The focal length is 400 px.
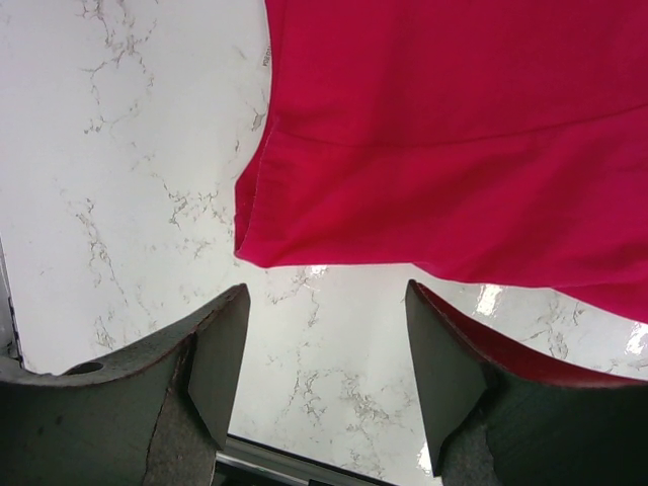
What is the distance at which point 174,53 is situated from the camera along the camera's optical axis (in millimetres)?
243

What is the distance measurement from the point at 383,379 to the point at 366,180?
0.156m

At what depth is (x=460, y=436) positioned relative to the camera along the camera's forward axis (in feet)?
0.291

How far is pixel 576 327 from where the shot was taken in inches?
9.96

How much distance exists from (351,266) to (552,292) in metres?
0.128

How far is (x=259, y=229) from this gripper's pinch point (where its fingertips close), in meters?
0.095

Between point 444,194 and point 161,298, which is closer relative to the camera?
point 444,194

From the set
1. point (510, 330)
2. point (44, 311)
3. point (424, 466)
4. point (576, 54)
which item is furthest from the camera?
point (44, 311)

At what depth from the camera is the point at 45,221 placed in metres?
0.313

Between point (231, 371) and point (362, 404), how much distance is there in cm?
21.5

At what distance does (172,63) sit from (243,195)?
0.093 meters

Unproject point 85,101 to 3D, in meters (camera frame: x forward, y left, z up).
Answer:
(0.268, 0.167, 0.098)

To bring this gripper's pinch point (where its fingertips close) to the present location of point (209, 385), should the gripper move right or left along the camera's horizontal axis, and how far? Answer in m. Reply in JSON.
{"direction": "left", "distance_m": 0.029}

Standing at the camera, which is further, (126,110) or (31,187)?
(31,187)

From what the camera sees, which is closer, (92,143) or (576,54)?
(576,54)

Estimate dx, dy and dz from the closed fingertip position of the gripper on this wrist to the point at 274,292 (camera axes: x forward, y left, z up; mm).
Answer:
(142, 38, -16)

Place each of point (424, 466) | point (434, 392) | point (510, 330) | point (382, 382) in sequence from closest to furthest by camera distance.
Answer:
point (434, 392) → point (510, 330) → point (382, 382) → point (424, 466)

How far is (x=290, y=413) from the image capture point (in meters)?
0.333

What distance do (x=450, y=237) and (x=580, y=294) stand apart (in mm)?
86

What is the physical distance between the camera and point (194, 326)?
10.0 cm

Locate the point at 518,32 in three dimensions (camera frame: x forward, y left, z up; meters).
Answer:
(0.198, -0.095, 0.107)

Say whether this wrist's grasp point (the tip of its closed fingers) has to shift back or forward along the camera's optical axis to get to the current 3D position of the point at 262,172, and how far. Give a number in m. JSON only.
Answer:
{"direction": "forward", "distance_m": 0.084}

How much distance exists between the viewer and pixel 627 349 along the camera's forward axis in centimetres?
25.1

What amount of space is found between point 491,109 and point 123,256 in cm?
28.0

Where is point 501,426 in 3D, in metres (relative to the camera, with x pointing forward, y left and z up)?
(0.067, -0.029, -0.031)

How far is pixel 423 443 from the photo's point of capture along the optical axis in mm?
314

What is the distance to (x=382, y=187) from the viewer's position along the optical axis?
233 mm
